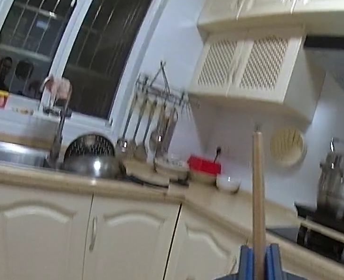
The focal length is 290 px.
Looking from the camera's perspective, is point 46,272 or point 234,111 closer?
point 46,272

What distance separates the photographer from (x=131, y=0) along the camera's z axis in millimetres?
1640

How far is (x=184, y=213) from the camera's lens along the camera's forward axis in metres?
1.257

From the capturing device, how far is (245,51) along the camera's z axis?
5.098ft

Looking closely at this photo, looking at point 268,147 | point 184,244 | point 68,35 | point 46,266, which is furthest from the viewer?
point 268,147

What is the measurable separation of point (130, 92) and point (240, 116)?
0.726m

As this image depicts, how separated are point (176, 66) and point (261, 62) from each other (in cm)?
57.1

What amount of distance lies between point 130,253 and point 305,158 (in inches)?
40.02

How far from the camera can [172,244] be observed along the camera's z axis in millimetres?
1289

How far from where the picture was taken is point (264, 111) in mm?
1625

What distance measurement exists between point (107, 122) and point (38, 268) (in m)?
0.958

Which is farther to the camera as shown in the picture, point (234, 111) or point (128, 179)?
point (234, 111)

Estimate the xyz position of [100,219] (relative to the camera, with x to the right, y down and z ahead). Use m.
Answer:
(-0.291, 0.291, 1.077)

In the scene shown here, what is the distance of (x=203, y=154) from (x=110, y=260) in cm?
111.8

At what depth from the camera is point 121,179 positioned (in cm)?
121.7

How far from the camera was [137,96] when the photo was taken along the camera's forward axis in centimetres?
171.0

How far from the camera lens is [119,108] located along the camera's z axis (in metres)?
1.717

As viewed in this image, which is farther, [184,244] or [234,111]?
[234,111]

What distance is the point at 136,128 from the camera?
1.744 m

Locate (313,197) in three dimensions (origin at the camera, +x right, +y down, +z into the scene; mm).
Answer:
(723, 290, 1348)

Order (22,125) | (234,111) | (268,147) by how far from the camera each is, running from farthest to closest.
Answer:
(234,111), (268,147), (22,125)

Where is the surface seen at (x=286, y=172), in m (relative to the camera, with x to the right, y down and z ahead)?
(0.629, 0.179, 1.507)

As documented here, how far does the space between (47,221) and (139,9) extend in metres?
1.309
